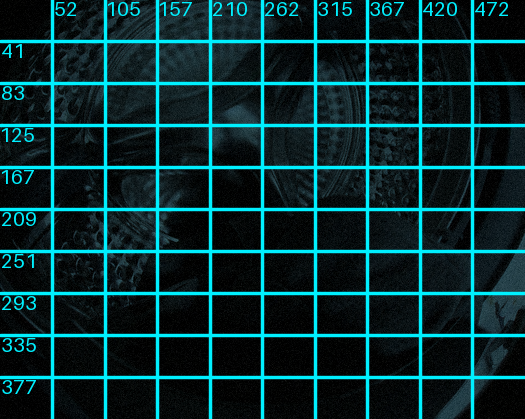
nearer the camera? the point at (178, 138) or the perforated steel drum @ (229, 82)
perforated steel drum @ (229, 82)
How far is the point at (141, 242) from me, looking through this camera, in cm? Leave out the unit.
19.7
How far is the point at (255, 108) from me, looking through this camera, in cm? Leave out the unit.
16.2
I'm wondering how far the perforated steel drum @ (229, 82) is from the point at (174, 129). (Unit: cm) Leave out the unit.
9.2
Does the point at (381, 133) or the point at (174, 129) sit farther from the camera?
point at (381, 133)
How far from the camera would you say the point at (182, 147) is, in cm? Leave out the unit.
16.9
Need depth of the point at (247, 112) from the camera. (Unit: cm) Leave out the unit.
16.3
